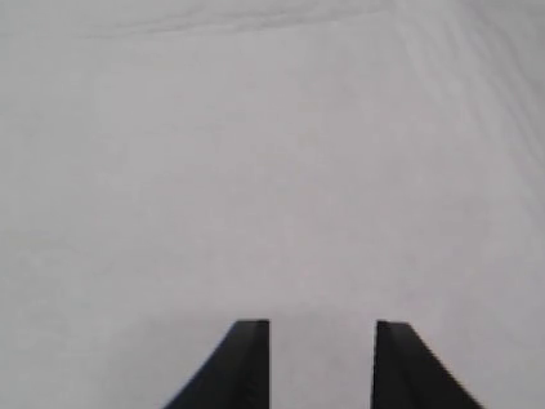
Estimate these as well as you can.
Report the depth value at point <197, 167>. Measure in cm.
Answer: I'd estimate 24.2 cm.
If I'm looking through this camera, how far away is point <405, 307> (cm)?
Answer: It's about 20.9 cm away.
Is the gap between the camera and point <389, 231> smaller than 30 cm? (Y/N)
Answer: Y
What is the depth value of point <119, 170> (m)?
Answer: Somewhere near 0.240 m.
